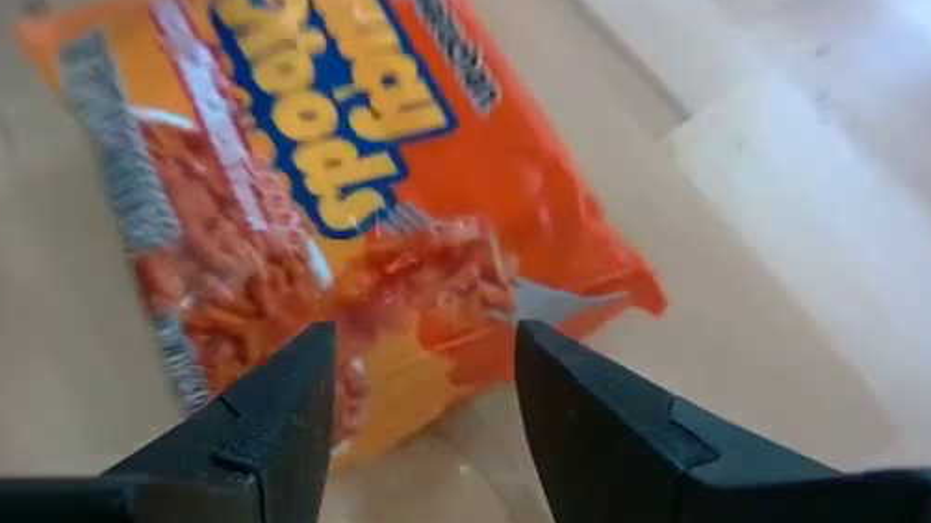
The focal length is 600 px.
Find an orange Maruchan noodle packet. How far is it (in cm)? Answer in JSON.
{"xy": [345, 188], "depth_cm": 14.0}
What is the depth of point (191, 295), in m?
0.135
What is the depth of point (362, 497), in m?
0.155
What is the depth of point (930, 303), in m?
0.157
